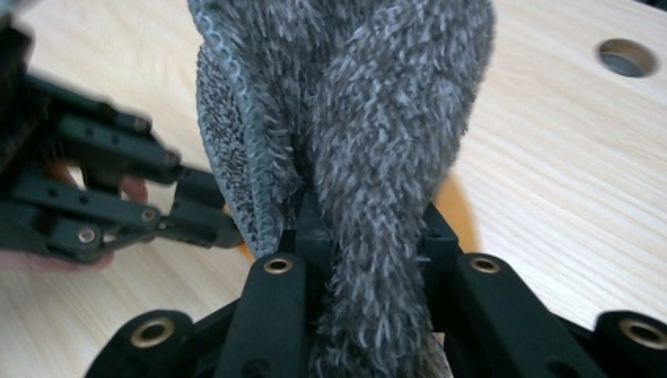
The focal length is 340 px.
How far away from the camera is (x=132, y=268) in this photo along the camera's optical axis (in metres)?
0.232

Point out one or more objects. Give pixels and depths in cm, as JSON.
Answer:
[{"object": "grey fluffy cloth", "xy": [378, 118], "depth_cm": 7.6}]

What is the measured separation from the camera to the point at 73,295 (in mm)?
225

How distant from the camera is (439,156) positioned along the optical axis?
7.6 cm

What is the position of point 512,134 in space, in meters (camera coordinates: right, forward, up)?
(0.143, 0.272, 0.043)

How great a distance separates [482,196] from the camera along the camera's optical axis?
9.76 inches

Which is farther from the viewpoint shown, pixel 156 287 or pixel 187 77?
pixel 187 77

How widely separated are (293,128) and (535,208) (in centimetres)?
21.7

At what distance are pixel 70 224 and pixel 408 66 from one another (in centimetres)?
13.7

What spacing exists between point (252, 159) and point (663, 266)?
27.6 cm

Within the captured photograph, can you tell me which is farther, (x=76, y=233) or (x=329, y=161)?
(x=76, y=233)

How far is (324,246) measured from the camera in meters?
0.075

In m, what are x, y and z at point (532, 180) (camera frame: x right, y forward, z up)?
(0.148, 0.252, 0.006)

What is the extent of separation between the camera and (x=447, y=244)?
7.5 centimetres

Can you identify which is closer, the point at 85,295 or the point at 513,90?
the point at 85,295

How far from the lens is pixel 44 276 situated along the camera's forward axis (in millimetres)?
231

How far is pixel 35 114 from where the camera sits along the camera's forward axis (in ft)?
0.466

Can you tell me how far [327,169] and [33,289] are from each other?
0.258 metres
